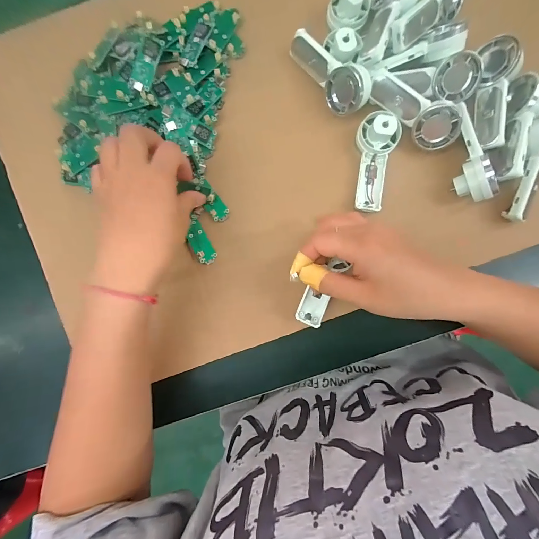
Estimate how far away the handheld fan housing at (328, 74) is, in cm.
26.1
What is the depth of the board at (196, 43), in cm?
27.4
